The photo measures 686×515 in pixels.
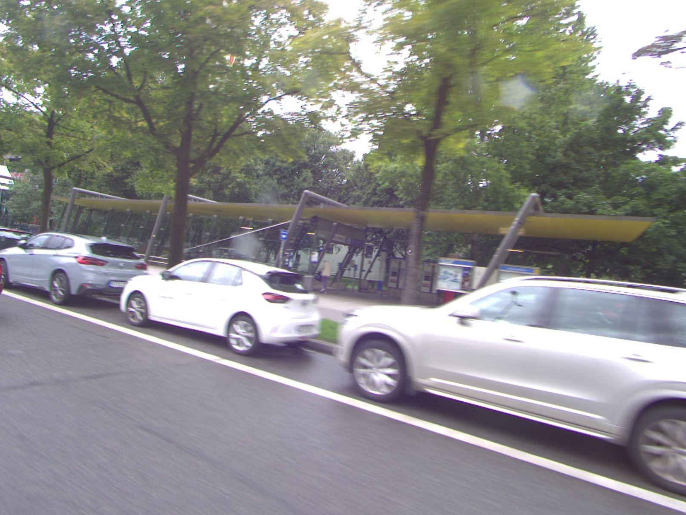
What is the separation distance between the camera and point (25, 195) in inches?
1447

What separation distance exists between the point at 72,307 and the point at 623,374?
967cm

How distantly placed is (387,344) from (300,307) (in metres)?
2.26

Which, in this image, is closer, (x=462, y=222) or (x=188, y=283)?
(x=188, y=283)

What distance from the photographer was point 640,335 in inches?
176

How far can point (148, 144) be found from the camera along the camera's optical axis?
13100mm

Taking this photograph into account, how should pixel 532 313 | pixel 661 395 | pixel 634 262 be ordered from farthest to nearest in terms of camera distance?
pixel 634 262 > pixel 532 313 > pixel 661 395

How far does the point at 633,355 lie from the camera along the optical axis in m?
3.96

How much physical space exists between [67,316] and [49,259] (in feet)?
7.35

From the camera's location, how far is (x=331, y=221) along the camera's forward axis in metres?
20.3

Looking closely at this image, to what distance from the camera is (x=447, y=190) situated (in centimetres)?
2198

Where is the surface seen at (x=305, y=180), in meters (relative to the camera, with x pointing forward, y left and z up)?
(41.04, 3.66, 7.09)

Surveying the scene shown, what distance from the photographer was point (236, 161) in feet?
48.6

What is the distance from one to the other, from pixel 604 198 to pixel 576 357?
1732cm

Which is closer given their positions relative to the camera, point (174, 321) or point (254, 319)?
point (254, 319)

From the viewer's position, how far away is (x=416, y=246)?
324 inches

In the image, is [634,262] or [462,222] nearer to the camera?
[462,222]

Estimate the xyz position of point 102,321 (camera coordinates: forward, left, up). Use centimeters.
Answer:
(776, 448, -114)

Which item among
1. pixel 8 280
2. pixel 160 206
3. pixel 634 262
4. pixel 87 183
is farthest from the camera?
pixel 87 183

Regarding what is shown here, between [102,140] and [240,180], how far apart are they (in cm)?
1522

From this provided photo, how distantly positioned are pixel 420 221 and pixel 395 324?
11.4ft

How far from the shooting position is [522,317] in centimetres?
442

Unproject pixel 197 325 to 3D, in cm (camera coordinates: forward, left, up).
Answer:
(710, 247, -111)
